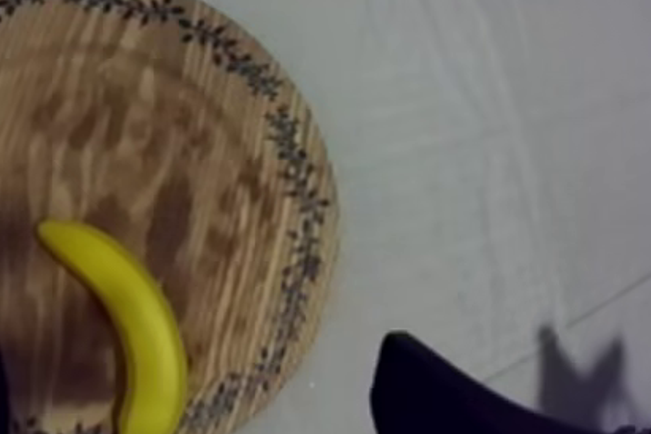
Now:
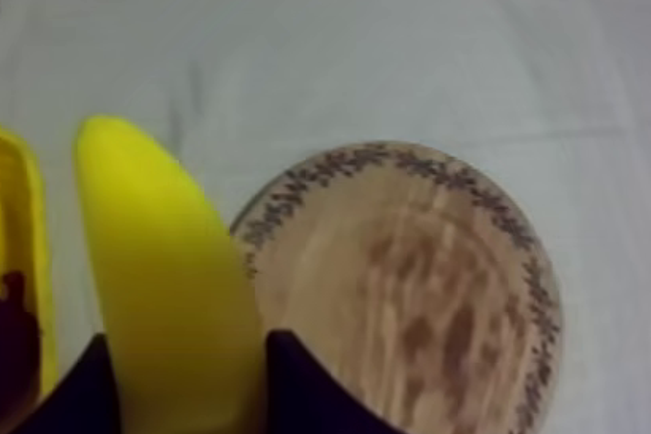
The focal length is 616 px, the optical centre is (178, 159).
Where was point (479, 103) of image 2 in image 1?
out of view
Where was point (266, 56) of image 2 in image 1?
out of view
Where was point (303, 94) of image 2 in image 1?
out of view
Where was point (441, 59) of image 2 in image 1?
out of view
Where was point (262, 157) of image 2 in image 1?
out of view
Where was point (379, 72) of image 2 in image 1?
out of view
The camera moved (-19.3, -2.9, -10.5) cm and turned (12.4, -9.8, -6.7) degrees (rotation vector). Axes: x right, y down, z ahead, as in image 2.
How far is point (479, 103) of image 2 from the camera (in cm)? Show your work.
Same point in image 1: out of view, so can't triangulate
Depth ≈ 56.6 cm
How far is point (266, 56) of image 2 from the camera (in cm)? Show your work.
Same point in image 1: out of view, so can't triangulate
Depth ≈ 56.5 cm
